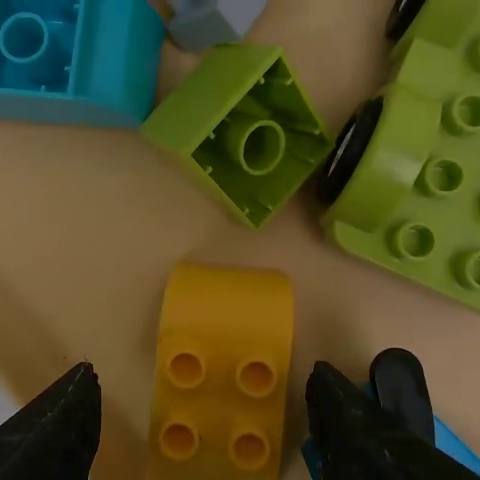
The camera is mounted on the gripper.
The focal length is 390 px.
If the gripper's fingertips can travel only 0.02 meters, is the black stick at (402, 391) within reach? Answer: No
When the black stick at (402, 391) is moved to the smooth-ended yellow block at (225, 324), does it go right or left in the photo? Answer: left
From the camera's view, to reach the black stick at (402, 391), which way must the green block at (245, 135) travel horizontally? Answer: right
